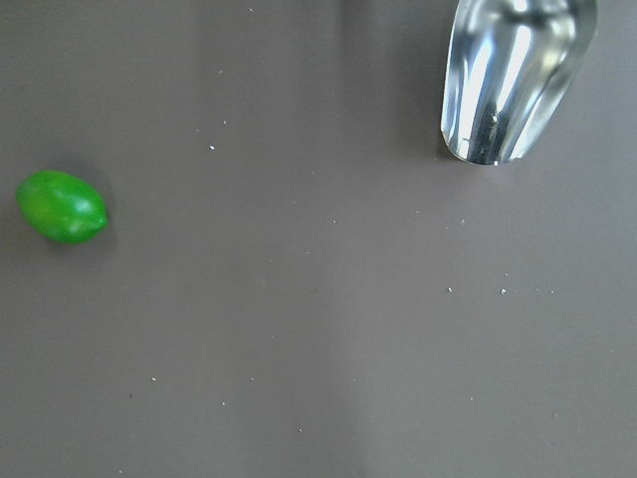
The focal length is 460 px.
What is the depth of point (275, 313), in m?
0.377
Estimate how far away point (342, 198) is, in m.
0.372
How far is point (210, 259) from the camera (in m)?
0.382
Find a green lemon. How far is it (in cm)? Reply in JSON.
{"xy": [61, 206], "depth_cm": 34.8}
